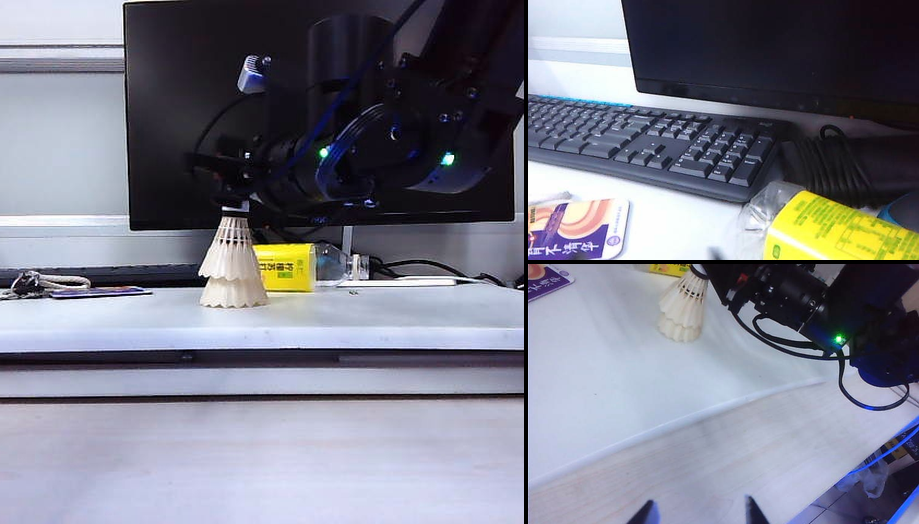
[request] I need to know whether the keyboard near (618, 143) is less than 10 cm from the hand's fingertips.
[reply] No.
[request] Do we move right or left to line up with the purple card near (558, 236)?
[reply] left
[request] How far forward of the tool tip is the purple card near (558, 236), along the tool axis in centimetres?
[reply] 13.0
